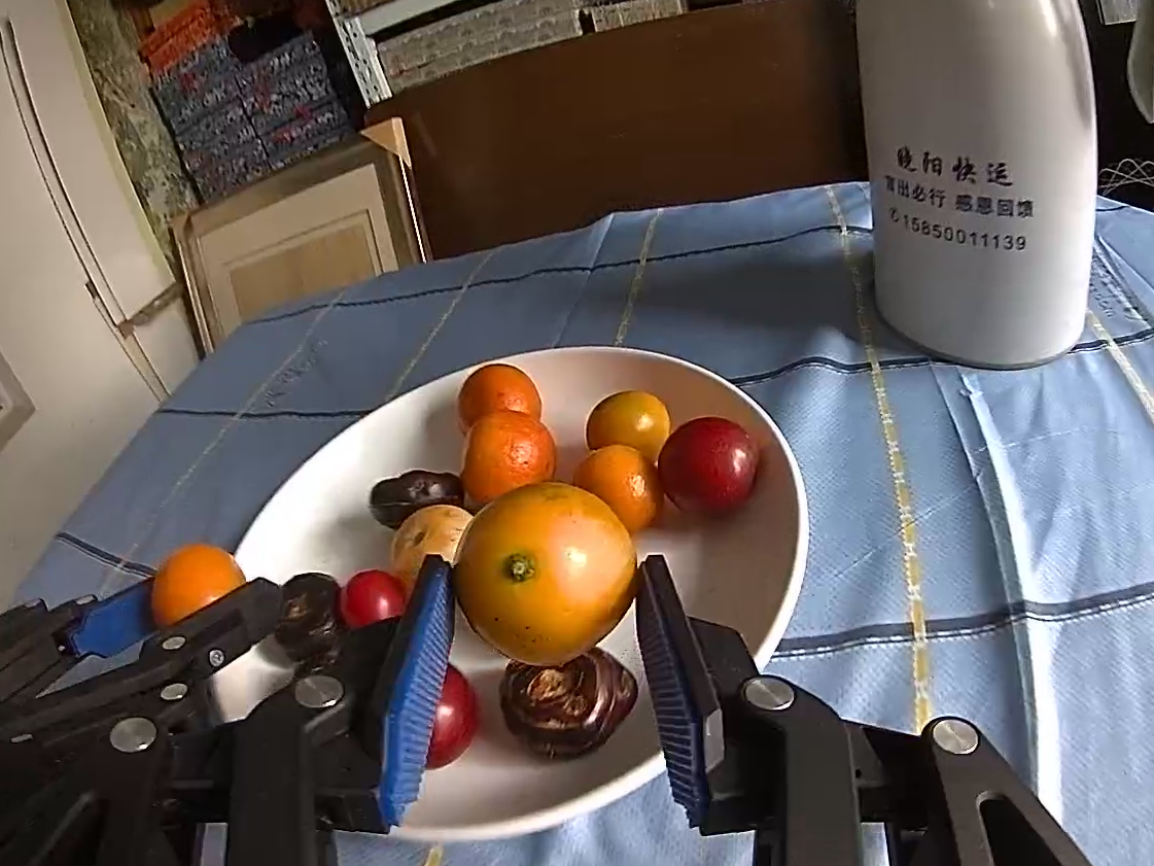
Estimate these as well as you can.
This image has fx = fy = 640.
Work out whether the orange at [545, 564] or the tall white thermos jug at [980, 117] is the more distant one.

The tall white thermos jug

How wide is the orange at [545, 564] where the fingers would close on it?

Approximately 34 mm

